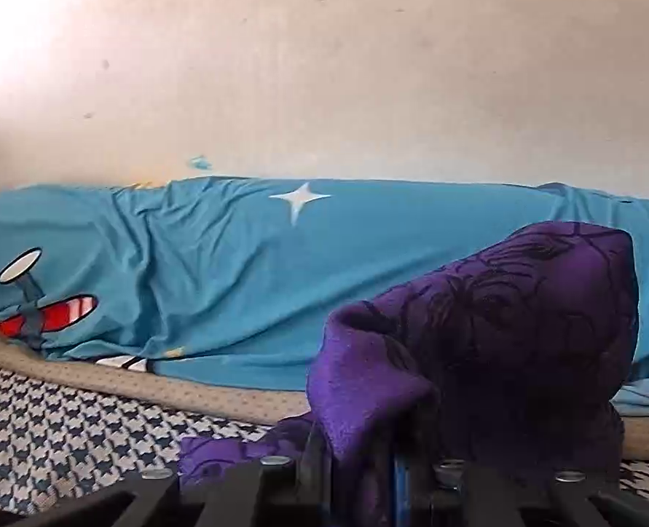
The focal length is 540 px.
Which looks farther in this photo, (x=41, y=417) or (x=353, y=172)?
(x=353, y=172)

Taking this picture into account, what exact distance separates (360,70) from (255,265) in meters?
0.204

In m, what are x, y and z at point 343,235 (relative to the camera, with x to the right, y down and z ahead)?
(0.015, -0.022, 0.425)

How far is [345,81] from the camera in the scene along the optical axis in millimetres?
487

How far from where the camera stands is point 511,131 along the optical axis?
448mm

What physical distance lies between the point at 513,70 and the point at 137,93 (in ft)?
1.286

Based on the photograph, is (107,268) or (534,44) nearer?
(534,44)

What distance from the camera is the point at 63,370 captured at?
465 millimetres

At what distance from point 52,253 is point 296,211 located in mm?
276

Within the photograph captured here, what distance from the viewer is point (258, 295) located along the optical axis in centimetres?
44.5

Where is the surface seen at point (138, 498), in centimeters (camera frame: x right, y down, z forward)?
(-2.9, 3.6, 7.6)

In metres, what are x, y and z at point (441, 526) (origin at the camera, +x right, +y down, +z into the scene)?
(0.020, 0.044, 0.082)

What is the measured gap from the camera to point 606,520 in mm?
64

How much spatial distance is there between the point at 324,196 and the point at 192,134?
0.193 m

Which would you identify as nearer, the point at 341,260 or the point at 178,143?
the point at 341,260

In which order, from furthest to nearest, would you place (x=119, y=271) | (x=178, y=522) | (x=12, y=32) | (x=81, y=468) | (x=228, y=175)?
(x=12, y=32)
(x=228, y=175)
(x=119, y=271)
(x=81, y=468)
(x=178, y=522)

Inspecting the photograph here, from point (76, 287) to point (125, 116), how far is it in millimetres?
201

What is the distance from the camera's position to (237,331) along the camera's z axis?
0.446 metres

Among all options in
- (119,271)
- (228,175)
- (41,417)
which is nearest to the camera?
(41,417)

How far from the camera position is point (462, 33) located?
44.3 centimetres

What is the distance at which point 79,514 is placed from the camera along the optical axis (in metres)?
0.070

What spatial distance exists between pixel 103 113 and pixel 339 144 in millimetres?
289

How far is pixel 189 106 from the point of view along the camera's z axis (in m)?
0.543
